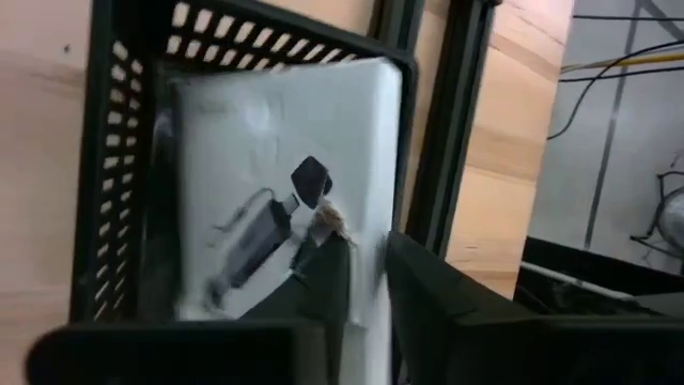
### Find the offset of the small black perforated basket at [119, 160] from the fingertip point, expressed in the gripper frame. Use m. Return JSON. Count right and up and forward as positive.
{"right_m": -0.090, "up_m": 0.023, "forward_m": 0.023}

